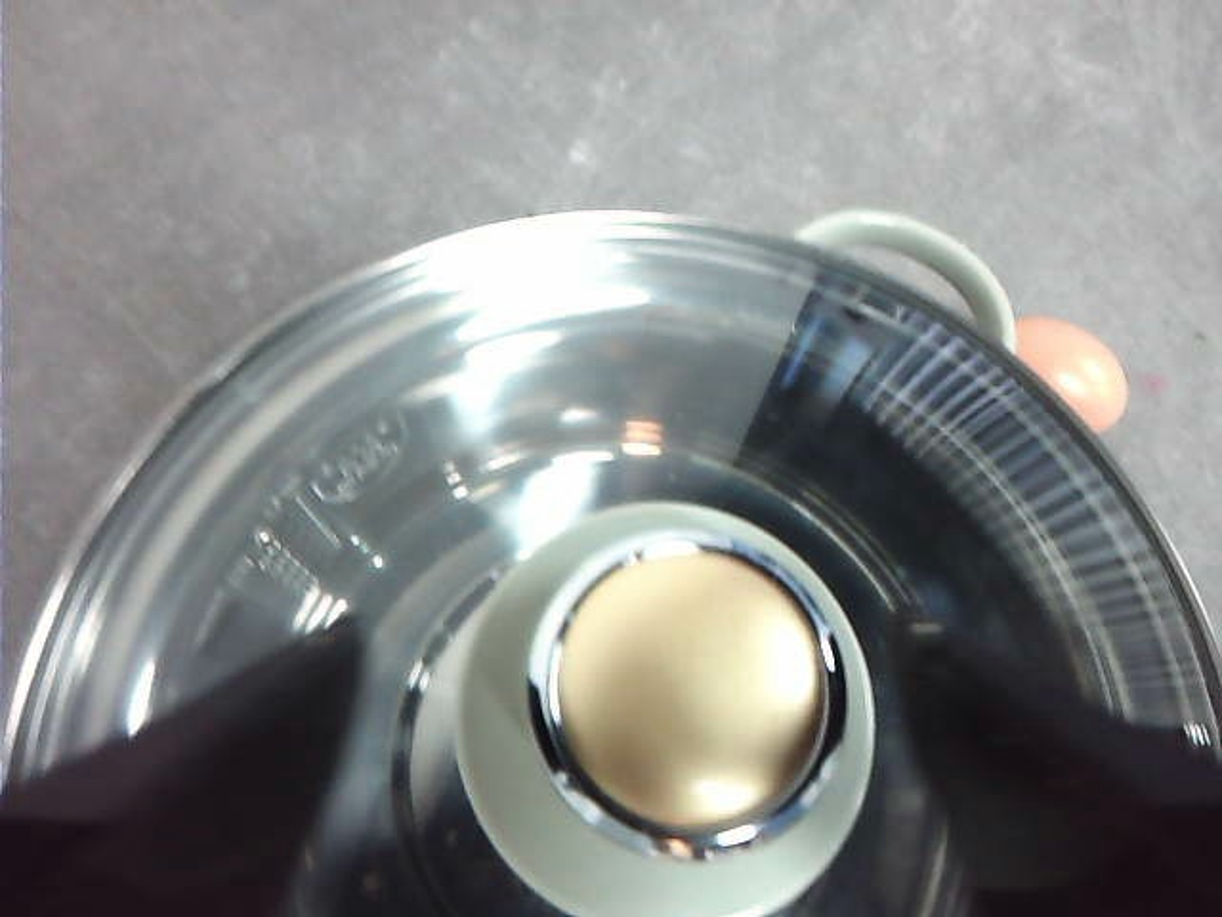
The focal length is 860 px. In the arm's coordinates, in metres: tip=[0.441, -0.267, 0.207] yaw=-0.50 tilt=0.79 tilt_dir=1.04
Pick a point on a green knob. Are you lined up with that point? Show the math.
Green knob: pixel (501, 734)
Spot straight below the gripper: (624, 634)
Gap right in the picture ≈ -0.020 m
Gap up in the picture ≈ -0.012 m
Picture right, in the arm's axes = (cos(yaw), sin(yaw)) = (cos(-0.50), sin(-0.50)) = (0.878, -0.479)
Picture up, in the arm's axes = (-sin(yaw), cos(yaw)) = (0.479, 0.878)
Move = gap right × picture right + gap up × picture up = -0.020 × (0.878, -0.479) + (-0.012) × (0.479, 0.878) = (-0.023, -0.001) m
New position = tip + move = (0.441, -0.267) + (-0.023, -0.001) = (0.418, -0.268) m
Distance to move = √((-0.023)² + (-0.001)²) = 0.023 m
Lined up (within 0.02 m)? 0.023 ≥ 0.02, so no
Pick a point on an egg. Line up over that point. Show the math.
Egg: pixel (1074, 365)
Spot straight below the gripper: (624, 634)
Gap right in the picture ≈ 0.175 m
Gap up in the picture ≈ 0.140 m
Picture right, in the arm's axes = (cos(yaw), sin(yaw)) = (cos(-0.50), sin(-0.50)) = (0.878, -0.479)
Picture up, in the arm's axes = (-sin(yaw), cos(yaw)) = (0.479, 0.878)
Move = gap right × picture right + gap up × picture up = 0.175 × (0.878, -0.479) + 0.140 × (0.479, 0.878) = (0.221, 0.039) m
New position = tip + move = (0.441, -0.267) + (0.221, 0.039) = (0.662, -0.228) m
Distance to move = √(0.221² + 0.039²) = 0.224 m
Lined up before the move (within 0.02 m)? 0.224 ≥ 0.02, so no
